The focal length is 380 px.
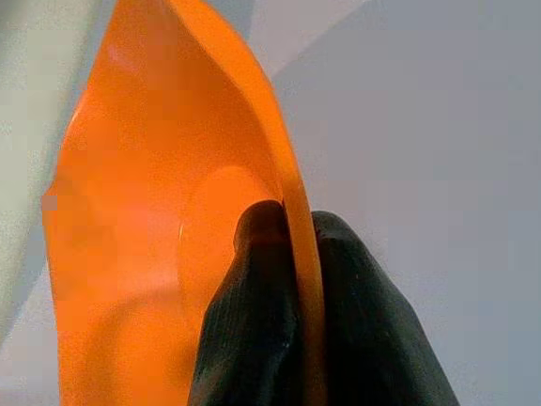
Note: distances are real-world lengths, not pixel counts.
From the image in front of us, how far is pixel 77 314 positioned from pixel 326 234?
7.13 inches

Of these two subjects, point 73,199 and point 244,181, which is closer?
point 244,181

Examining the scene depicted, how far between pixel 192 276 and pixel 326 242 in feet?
0.39

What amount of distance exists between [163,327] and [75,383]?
5.4 cm

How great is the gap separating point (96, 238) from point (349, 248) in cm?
17.0

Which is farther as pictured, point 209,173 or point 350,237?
point 209,173

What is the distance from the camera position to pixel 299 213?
0.07 m

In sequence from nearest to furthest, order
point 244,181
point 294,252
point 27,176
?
point 294,252, point 244,181, point 27,176

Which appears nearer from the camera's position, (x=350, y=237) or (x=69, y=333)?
(x=350, y=237)

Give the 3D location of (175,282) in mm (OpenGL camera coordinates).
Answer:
(-47, -39, -187)

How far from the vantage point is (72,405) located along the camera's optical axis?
0.19 m

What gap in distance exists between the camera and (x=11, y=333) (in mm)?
380

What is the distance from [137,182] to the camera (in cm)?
18.4

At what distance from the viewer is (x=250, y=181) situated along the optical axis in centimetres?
12.7

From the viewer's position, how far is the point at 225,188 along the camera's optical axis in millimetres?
146

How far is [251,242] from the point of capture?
0.07 meters

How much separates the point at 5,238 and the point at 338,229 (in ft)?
1.64

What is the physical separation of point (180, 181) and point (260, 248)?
0.11 meters

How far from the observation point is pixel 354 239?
71 mm

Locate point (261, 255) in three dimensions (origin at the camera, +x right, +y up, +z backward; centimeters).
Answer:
(-0.2, -0.9, -6.7)

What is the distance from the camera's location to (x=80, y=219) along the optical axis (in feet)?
0.66

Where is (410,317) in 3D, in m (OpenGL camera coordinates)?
(0.023, -0.019, -0.062)

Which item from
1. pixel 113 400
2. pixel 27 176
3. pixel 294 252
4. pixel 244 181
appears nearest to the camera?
pixel 294 252
